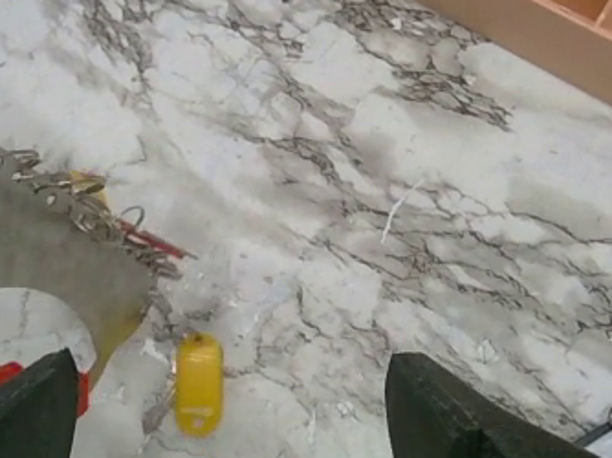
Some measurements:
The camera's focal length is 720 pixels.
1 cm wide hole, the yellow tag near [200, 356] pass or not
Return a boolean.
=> False
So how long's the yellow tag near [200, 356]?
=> 4.7 cm
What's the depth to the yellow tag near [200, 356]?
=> 33.2 cm
